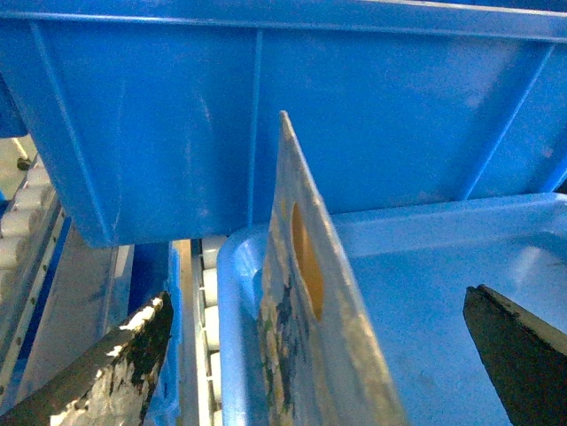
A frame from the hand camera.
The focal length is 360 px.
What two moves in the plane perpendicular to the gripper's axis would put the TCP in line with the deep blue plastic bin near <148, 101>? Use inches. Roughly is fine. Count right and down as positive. [-3, -1]
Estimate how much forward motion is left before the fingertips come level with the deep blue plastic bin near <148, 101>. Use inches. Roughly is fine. 5
